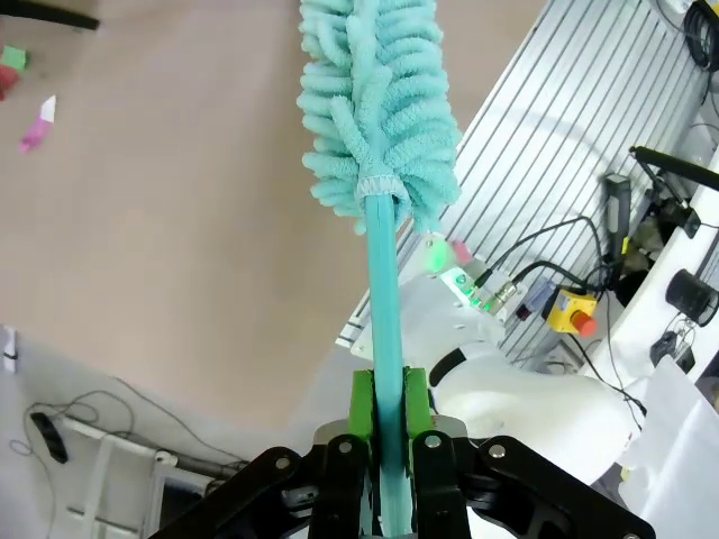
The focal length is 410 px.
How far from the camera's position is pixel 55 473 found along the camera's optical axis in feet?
5.361

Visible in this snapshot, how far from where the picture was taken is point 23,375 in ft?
4.408

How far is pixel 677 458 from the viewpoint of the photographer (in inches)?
21.00

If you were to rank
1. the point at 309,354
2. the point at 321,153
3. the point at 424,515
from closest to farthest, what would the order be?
the point at 424,515, the point at 321,153, the point at 309,354

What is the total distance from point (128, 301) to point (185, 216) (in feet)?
0.423

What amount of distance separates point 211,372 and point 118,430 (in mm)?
1554

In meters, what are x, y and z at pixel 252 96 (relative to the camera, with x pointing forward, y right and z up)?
(0.351, -0.106, 0.170)

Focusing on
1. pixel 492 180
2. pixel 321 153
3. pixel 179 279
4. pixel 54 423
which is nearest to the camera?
pixel 321 153

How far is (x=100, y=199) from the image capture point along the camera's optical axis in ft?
1.175

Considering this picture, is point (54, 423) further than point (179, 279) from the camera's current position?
Yes

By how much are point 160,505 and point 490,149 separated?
5.987 ft

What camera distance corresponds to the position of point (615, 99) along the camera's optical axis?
56.8 cm

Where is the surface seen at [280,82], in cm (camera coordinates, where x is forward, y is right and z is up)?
(35.0, -7.9, 18.2)

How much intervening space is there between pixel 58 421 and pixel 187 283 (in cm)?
180.0

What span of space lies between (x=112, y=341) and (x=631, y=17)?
0.953 meters

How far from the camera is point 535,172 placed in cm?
60.1

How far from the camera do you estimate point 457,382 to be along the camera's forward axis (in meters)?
0.454

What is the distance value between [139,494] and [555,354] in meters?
2.123

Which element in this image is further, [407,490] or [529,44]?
[529,44]

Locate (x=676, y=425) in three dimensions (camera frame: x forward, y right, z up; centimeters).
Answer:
(51.8, 53.6, -25.6)

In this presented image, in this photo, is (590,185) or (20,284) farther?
(590,185)

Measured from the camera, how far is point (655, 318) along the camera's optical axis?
67.1 centimetres

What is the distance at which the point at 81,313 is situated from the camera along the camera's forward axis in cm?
40.8
